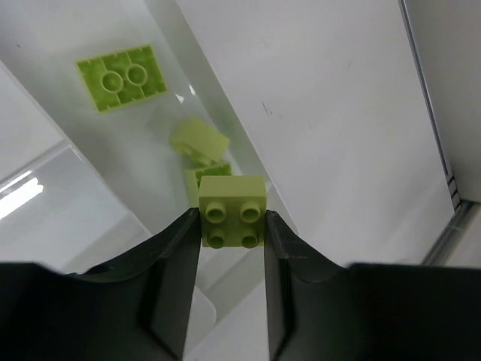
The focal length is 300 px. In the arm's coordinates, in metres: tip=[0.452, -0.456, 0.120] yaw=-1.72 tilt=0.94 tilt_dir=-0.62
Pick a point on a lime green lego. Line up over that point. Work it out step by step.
Lime green lego: at (231, 213)
Where the gripper would land: (228, 216)
Gap right in the image ≈ -0.004 m
Gap up in the image ≈ 0.004 m
Image right, in the arm's axes = (cos(yaw), sin(yaw)) = (cos(-1.72), sin(-1.72)) = (-0.149, -0.989)
Image up, in the arm's axes = (-sin(yaw), cos(yaw)) = (0.989, -0.149)
Move = gap right * image right + gap up * image up = -0.004 * (-0.149, -0.989) + 0.004 * (0.989, -0.149) = (0.005, 0.003) m
Target = tip + move = (0.452, -0.456) + (0.005, 0.003) = (0.457, -0.453) m
Distance to move = sqrt(0.005^2 + 0.003^2) = 0.006 m
Lined up to begin with (within 0.02 m)? 0.006 < 0.02, so yes
